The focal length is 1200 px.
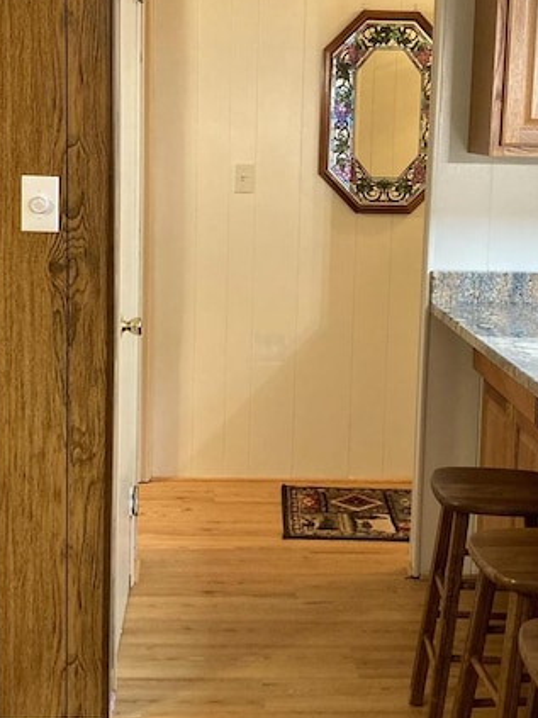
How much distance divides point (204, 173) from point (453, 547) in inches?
88.8

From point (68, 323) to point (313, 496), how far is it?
83.8 inches

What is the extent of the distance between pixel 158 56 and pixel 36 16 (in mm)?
1992

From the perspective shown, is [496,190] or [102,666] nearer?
[102,666]

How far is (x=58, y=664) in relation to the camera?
2.88 m

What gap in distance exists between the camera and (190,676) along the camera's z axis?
3.16 metres

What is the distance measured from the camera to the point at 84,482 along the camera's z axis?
9.23ft

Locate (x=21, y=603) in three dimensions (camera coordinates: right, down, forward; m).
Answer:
(-0.58, 0.57, 2.85)

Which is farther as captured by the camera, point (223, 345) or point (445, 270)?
point (223, 345)

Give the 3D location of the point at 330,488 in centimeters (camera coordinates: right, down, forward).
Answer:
(24, 51, 478)

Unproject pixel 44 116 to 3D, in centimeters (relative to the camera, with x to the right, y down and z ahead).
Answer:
(-50, -54, 265)

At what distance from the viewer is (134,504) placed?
12.0ft

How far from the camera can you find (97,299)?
272cm

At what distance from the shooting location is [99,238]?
8.89 ft

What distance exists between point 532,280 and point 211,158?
5.01 ft

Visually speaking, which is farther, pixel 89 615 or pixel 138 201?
pixel 138 201

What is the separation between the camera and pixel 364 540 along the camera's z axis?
421 cm

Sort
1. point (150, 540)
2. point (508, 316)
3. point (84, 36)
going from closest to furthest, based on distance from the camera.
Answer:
point (84, 36) → point (508, 316) → point (150, 540)

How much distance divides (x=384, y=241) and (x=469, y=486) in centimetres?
210

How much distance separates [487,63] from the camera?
132 inches

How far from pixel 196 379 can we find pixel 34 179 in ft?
7.21

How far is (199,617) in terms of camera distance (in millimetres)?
3529

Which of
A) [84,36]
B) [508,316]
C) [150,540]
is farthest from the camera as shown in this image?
[150,540]
